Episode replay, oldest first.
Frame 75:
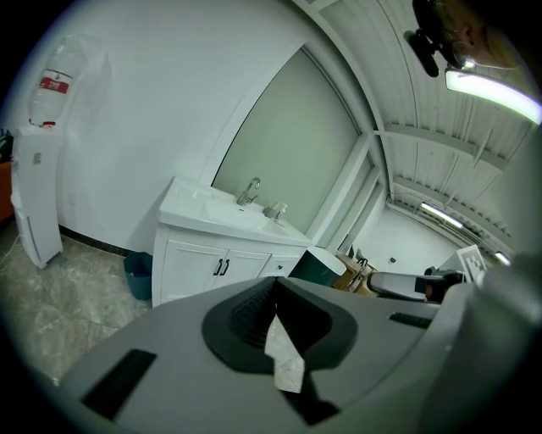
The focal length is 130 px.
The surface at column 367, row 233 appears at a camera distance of 11.2 ft.
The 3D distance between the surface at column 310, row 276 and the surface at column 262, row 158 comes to 4.3 ft.
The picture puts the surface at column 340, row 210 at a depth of 7.5 ft.
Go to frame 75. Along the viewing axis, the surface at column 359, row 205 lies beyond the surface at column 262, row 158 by 4.3 ft.
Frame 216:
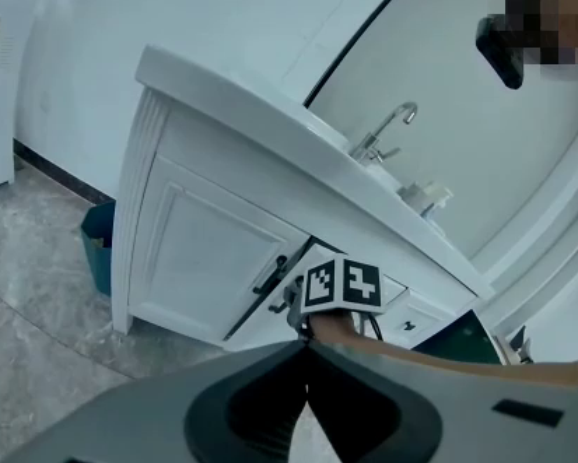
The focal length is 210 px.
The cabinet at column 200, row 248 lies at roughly 1.3 ft from the camera.
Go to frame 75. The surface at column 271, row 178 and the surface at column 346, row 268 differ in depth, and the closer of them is the surface at column 271, row 178.
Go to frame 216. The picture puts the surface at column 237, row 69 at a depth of 1.9 ft.
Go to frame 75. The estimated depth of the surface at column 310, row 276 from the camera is 4.2 ft.
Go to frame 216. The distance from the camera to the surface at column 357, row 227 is 1.2 ft.
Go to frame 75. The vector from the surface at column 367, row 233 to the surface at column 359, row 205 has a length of 5.3 ft.
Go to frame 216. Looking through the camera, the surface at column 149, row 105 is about 0.8 ft away.
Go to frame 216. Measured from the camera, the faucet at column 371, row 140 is 2.1 ft away.
